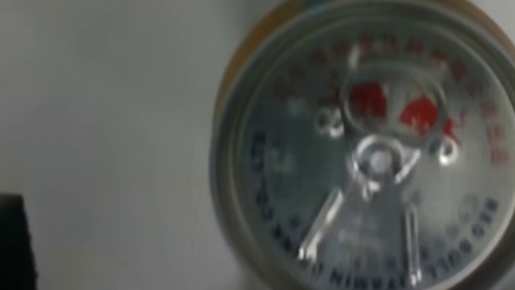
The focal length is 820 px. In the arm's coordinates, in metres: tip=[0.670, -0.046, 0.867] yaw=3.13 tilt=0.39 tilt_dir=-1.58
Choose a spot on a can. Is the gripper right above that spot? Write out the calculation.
Can: pixel (380, 166)
Where the gripper would land: (365, 225)
Offset right in the image ~ 0.003 m
Offset up in the image ~ 0.010 m
Image right, in the arm's axes = (cos(yaw), sin(yaw)) = (cos(3.13), sin(3.13)) = (-1.000, 0.012)
Image up, in the arm's axes = (-sin(yaw), cos(yaw)) = (-0.012, -1.000)
Move = offset right * image right + offset up * image up = 0.003 * (-1.000, 0.012) + 0.010 * (-0.012, -1.000) = (-0.003, -0.010) m
Target = tip + move = (0.670, -0.046) + (-0.003, -0.010) = (0.667, -0.056) m
Distance to move = sqrt((-0.003)**2 + (-0.010)**2) = 0.010 m
Lined up (within 0.02 m)? 0.010 < 0.02, so yes
